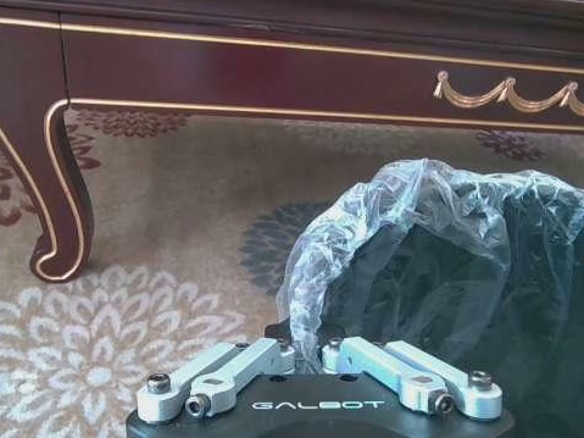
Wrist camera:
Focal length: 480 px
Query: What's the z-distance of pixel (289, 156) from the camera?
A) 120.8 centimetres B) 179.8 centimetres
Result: A)
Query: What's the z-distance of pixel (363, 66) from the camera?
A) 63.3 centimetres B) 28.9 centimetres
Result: A)
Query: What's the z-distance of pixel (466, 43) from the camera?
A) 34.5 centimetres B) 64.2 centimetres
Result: B)
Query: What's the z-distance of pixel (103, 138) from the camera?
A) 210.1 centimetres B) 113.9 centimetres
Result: B)
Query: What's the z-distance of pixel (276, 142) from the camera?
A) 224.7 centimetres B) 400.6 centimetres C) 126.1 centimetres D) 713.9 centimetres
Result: C)
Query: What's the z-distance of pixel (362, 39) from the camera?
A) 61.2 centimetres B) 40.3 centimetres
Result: A)
